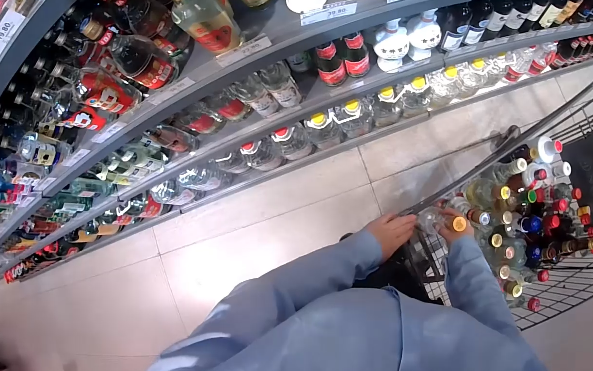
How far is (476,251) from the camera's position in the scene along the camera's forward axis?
19.12 inches

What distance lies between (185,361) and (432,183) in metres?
1.205

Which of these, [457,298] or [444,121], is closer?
[457,298]

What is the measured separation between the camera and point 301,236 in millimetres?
1321

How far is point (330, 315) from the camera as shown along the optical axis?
23.5 centimetres

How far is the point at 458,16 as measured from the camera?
22.22 inches

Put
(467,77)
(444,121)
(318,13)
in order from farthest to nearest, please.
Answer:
(444,121) > (467,77) > (318,13)

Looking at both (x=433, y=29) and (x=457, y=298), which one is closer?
(x=457, y=298)

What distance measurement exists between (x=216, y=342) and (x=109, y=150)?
0.610 m

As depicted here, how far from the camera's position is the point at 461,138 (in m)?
1.173

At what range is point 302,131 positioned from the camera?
3.595 ft

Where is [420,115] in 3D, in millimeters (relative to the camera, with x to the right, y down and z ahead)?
(485, -277, 1075)

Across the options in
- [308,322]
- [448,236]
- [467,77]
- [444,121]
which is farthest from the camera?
[444,121]

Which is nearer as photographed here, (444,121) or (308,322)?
(308,322)

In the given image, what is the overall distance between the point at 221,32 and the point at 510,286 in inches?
29.68

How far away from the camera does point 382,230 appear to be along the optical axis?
53.6 centimetres

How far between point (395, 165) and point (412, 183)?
10.8cm

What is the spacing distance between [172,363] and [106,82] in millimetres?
504

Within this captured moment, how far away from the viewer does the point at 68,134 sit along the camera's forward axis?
0.605 metres

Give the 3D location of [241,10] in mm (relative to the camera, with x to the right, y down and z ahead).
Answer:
(-108, -336, 497)

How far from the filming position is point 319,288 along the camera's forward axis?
0.385 metres

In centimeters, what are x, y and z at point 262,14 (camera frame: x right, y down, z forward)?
(-6.6, -32.6, 50.1)

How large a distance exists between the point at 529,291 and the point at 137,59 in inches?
39.60
